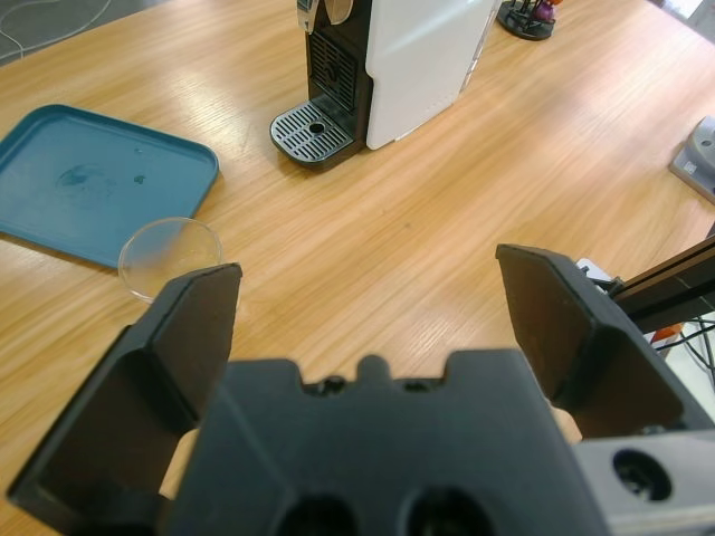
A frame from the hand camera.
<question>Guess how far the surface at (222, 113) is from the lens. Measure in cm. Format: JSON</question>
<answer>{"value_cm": 42.1}</answer>
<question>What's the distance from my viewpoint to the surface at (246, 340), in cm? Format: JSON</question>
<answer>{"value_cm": 31.7}</answer>
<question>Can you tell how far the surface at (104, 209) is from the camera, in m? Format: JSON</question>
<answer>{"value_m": 0.347}</answer>
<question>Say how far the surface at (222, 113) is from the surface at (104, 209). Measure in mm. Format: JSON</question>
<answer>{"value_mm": 184}</answer>
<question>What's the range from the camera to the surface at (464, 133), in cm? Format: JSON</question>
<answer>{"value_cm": 46.1}</answer>
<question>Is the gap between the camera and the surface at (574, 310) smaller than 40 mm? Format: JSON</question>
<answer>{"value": false}</answer>
